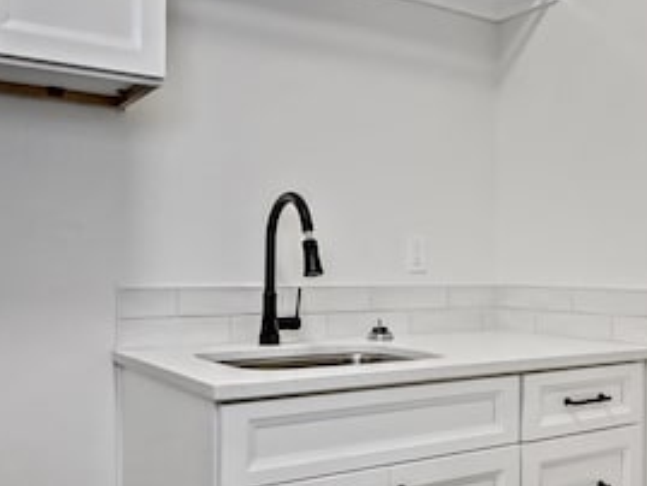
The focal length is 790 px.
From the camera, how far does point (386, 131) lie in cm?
245

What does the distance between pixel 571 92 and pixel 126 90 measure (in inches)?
52.6

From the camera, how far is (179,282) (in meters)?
2.08

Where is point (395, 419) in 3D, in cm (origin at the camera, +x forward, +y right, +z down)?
(165, 15, 37)

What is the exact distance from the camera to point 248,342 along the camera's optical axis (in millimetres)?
2156

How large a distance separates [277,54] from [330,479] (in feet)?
4.02

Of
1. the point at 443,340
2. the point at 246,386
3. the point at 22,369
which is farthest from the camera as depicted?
the point at 443,340

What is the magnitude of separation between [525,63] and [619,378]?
1.09m

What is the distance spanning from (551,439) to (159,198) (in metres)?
1.15

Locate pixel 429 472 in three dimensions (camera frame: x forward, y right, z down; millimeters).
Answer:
(1682, 229, 492)

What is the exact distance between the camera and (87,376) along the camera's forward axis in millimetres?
1964

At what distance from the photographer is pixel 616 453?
2.04m

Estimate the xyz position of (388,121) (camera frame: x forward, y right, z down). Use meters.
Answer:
(2.46, 0.21, -0.38)

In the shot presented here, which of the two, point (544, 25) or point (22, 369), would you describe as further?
point (544, 25)

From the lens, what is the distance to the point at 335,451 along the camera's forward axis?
1575mm

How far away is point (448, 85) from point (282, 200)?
0.84m

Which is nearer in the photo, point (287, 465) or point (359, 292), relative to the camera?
point (287, 465)

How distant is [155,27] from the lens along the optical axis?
5.58 feet

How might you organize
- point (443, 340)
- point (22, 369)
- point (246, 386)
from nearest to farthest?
point (246, 386), point (22, 369), point (443, 340)

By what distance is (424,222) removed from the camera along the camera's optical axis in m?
2.52

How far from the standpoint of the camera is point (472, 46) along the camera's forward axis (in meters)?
2.64

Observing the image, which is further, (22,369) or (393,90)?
(393,90)

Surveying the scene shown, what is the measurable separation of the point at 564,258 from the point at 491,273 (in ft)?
1.01
